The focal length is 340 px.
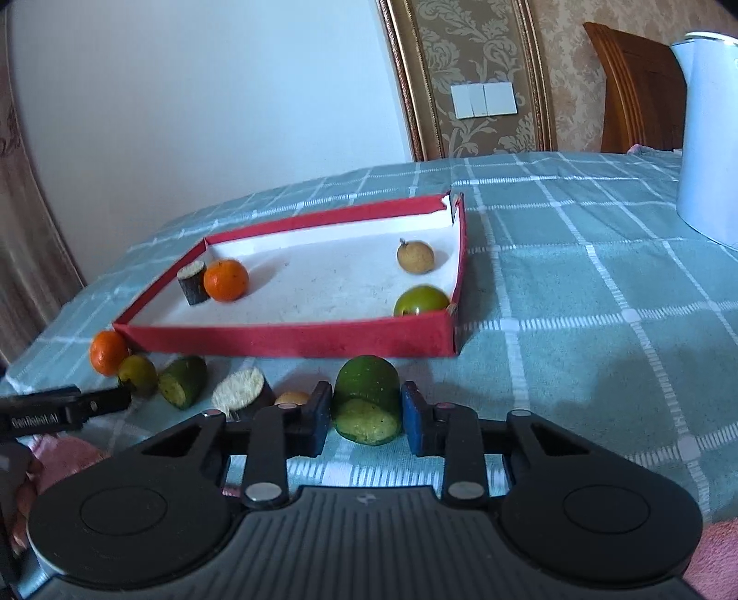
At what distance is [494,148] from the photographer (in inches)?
31.18

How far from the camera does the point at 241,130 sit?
80.6cm

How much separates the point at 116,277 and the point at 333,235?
447 millimetres

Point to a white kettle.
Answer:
[711, 139]

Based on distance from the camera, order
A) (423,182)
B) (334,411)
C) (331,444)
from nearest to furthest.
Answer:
(334,411) → (331,444) → (423,182)

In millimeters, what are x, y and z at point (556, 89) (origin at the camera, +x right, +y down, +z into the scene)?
(551, -629, 735)

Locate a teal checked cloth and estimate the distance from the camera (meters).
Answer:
(577,286), 0.221 meters

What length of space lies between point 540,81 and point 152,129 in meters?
1.096

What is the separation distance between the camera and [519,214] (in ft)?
1.097

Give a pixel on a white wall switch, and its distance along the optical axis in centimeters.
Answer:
(491,99), 71.8 centimeters

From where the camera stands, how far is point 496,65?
668mm

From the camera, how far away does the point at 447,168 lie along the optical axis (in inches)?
20.91

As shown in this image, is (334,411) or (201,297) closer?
(334,411)

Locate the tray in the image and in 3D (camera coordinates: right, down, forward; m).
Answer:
(295, 339), at (-0.043, 0.020, 0.210)

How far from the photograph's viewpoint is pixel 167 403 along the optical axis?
0.712 ft

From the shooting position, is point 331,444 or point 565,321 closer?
point 331,444

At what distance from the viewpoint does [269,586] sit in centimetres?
3.4

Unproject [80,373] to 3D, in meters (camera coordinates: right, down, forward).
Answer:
(-0.316, 0.072, 0.280)

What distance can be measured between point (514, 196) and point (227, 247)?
36.4 cm

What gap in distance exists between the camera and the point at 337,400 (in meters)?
0.133

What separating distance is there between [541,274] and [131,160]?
110.7cm
